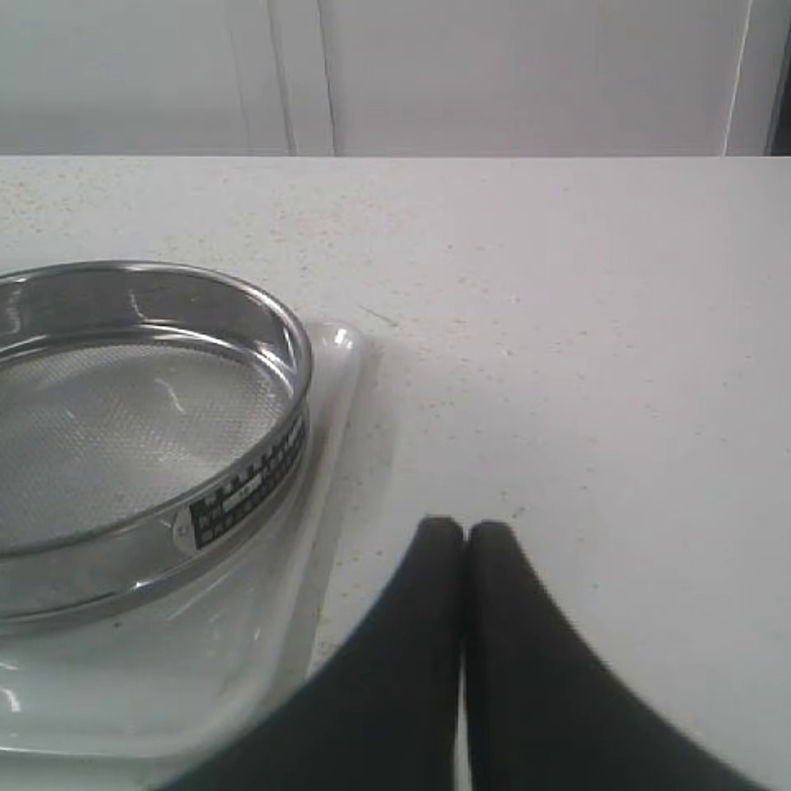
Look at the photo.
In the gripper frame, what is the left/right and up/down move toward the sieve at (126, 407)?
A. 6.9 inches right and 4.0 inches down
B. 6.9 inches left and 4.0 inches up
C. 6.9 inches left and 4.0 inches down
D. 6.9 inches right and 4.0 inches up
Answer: C
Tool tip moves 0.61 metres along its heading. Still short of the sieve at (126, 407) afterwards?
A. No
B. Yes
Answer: A
